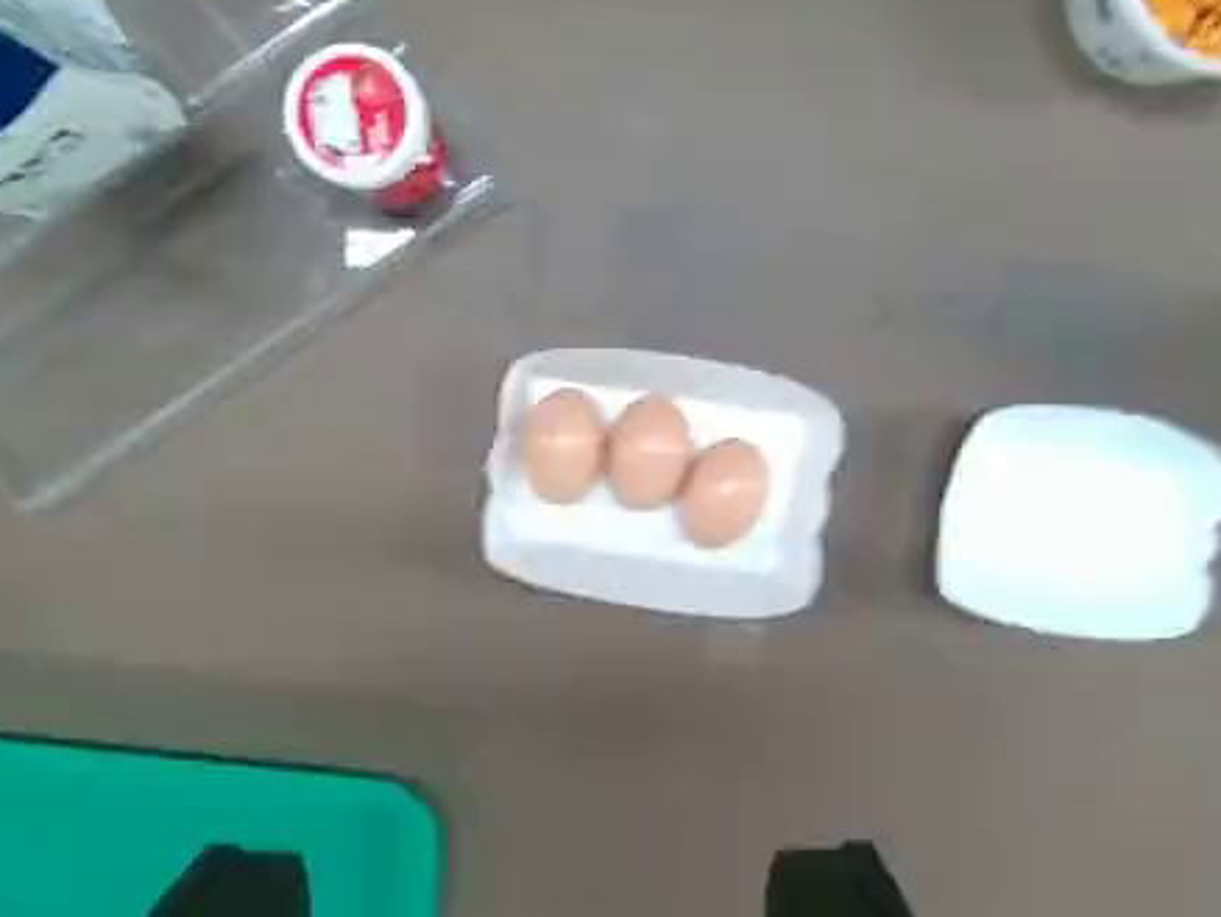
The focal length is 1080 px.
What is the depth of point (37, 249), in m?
0.54
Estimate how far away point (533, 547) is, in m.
0.56
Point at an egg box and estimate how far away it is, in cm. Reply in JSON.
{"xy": [664, 483], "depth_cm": 54.3}
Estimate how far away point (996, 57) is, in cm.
54.5
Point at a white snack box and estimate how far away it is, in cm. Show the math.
Position in the image: (1088, 525)
Endpoints: (944, 492), (1220, 551)
Size in pixels = √((1220 − 944)² + (551 − 492)²) = 282 px
Actual size ≈ 15.1 cm
Distance from the camera = focal length × actual size ÷ size in pixels = 1080 × 15.1 ÷ 282 = 57.8 cm
